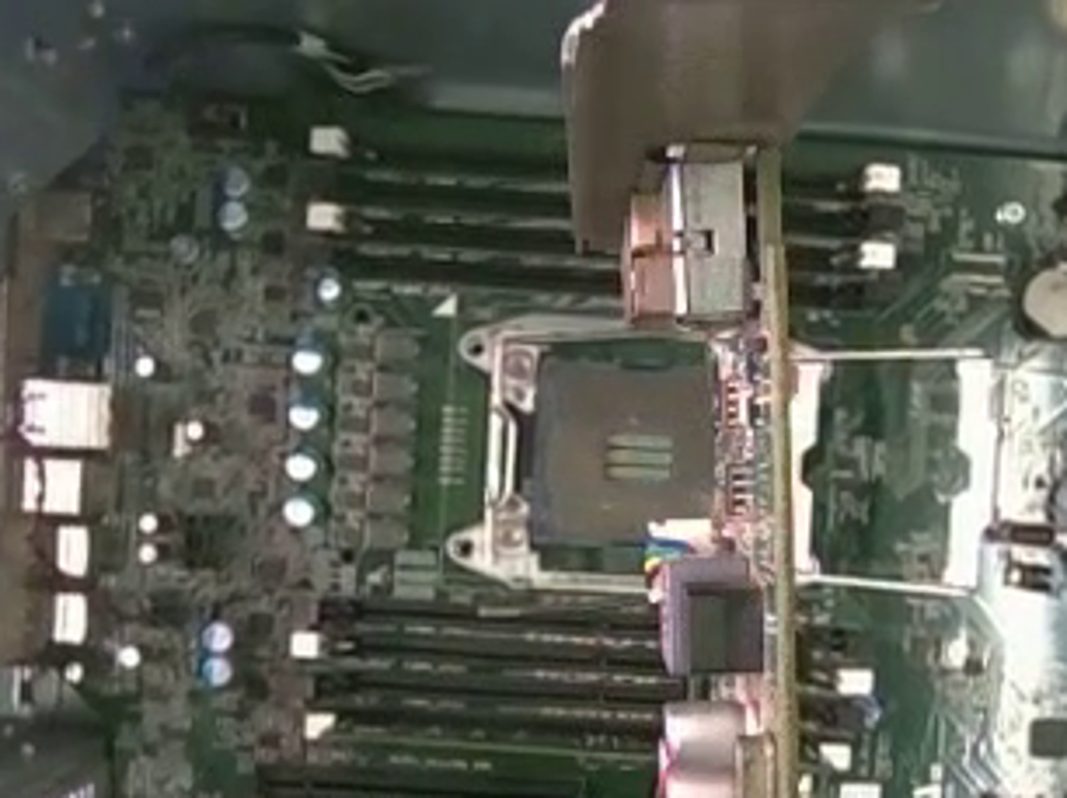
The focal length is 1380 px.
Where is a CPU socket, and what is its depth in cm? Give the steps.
Pixel: (604, 409)
Opposite edges: (577, 591), (591, 319)
Size in the image = √((591 - 577)² + (591 - 319)²) = 272 px
True size ≈ 7.5 cm
Distance = focal length · true size / size in the image = 1380 · 7.5 / 272 = 38.1 cm
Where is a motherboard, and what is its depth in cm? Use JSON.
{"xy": [395, 475], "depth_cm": 37.9}
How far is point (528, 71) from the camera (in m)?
0.341
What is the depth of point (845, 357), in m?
0.377
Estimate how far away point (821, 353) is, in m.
0.376
